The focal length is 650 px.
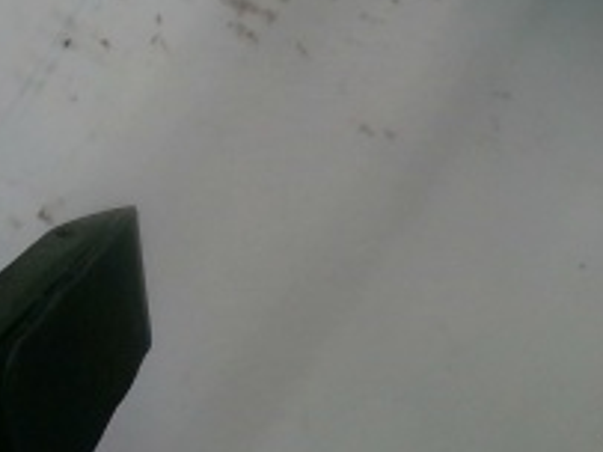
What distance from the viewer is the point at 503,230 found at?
0.886 feet

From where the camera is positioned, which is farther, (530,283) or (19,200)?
(19,200)

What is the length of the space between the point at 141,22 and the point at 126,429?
0.579 ft

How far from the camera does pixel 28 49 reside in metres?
0.29

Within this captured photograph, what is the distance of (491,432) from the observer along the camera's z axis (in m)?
0.27

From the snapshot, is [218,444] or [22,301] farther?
[218,444]

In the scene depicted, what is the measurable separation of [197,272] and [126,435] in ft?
0.25

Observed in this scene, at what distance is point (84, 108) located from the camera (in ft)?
0.94

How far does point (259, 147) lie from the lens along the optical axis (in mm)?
280

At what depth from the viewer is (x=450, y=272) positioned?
272 mm

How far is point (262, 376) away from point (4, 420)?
0.714ft

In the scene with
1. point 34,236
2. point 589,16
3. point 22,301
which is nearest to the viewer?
point 22,301

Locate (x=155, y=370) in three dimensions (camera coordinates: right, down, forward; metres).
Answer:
(-0.062, 0.061, 0.283)

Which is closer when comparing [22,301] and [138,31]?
[22,301]

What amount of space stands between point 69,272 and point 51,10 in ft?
0.81

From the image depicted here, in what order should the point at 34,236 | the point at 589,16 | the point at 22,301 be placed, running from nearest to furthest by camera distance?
1. the point at 22,301
2. the point at 589,16
3. the point at 34,236

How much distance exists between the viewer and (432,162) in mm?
273

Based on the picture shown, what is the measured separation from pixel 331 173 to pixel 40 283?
0.21 meters

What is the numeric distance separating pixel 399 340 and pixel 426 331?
0.039ft

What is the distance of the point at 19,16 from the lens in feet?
0.95

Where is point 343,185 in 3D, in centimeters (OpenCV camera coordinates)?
(1.8, -1.7, 27.7)

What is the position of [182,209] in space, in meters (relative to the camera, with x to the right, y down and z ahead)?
(-0.051, -0.007, 0.283)

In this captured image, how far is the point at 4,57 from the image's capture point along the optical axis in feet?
0.95
